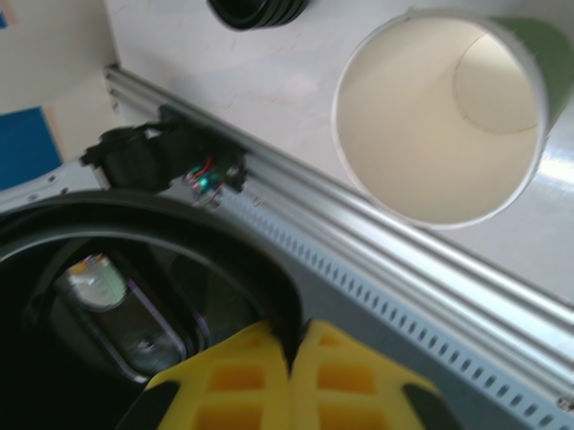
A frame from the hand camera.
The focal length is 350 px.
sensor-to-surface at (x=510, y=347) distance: 27.9 cm
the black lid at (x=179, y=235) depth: 7.0 cm
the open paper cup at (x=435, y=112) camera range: 21.4 cm
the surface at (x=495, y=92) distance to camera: 21.0 cm
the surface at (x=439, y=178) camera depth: 18.1 cm
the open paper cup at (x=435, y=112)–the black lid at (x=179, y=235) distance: 19.4 cm
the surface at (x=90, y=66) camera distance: 63.9 cm
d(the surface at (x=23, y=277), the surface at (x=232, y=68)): 34.9 cm
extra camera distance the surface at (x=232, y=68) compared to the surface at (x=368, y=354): 31.1 cm
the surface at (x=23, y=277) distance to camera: 8.3 cm
